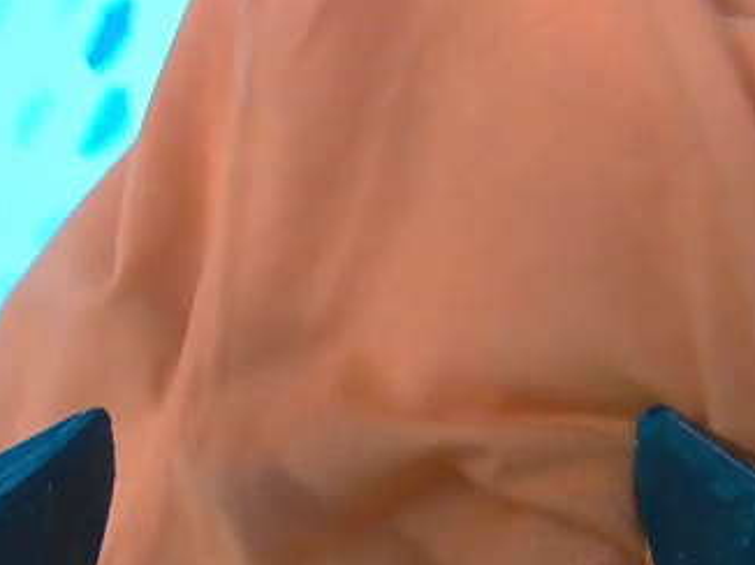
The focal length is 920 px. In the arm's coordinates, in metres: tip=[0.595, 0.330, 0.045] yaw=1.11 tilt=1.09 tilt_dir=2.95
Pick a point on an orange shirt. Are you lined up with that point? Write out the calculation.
Orange shirt: pixel (582, 107)
Spot straight below the gripper: (384, 434)
Error right in the image ≈ 0.035 m
Error up in the image ≈ 0.052 m
Image right, in the arm's axes = (cos(yaw), sin(yaw)) = (cos(1.11), sin(1.11)) = (0.445, 0.896)
Image up, in the arm's axes = (-sin(yaw), cos(yaw)) = (-0.896, 0.445)
Move = error right * image right + error up * image up = 0.035 * (0.445, 0.896) + 0.052 * (-0.896, 0.445) = (-0.031, 0.055) m
Target = tip + move = (0.595, 0.330) + (-0.031, 0.055) = (0.564, 0.385) m
Length of the move = sqrt((-0.031)^2 + 0.055^2) = 0.063 m
Lined up (within 0.02 m)? 0.063 >= 0.02, so no
